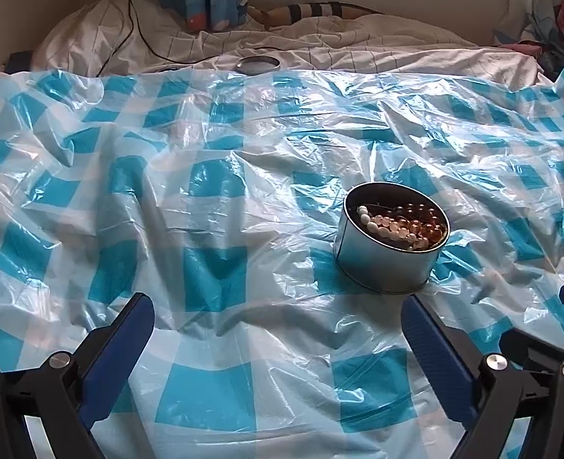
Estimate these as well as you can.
how far away is the tin at pixel 383,267 from the sheet at pixel 228,410
Measure in inches. No need to be exact. Tell me briefly.
Answer: Roughly 6 inches.
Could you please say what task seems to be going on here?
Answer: The gripper seems to be approaching a round metal container, perhaps to pick it up or handle the beads in it.
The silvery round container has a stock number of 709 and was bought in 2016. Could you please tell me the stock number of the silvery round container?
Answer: The stock number of the silvery round container is 709.
Along the viewing direction, how far away is the sheet at pixel 228,410? Measure in inches. No need to be exact. Tell me briefly.
Answer: It's about 6 inches away.
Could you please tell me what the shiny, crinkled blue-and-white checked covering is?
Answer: A plastic sheet
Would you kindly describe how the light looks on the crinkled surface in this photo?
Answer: Bright, with glossy reflections
